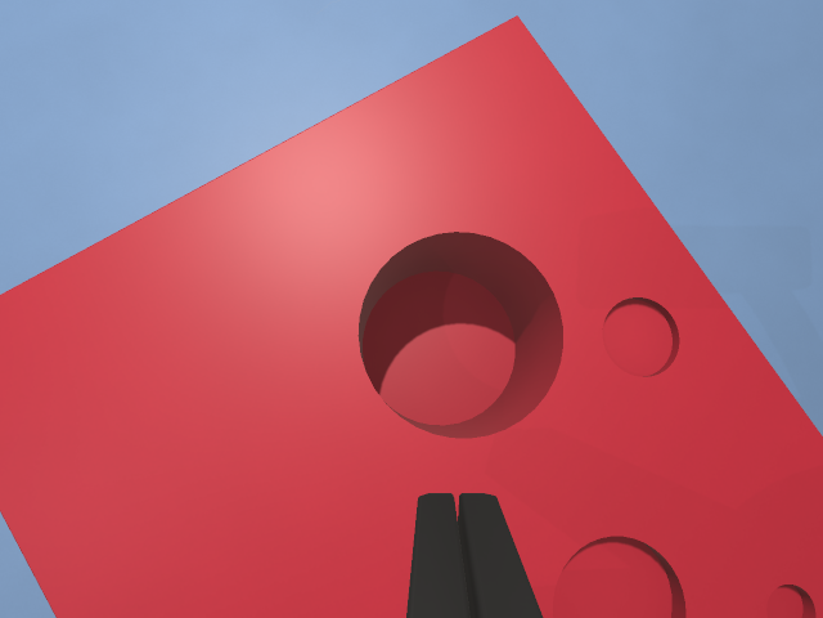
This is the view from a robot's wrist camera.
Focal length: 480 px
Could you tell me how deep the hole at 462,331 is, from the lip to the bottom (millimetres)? Roughly 45 mm.
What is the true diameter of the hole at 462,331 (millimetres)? Roughly 55 mm.
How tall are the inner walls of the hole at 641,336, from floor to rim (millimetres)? Roughly 3 mm.
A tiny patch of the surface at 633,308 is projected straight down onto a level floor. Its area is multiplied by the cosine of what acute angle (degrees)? Roughly 0 deg.
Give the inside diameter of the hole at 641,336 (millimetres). Roughly 22 mm.
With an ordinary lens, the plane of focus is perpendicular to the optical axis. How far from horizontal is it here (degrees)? Roughly 10 deg.
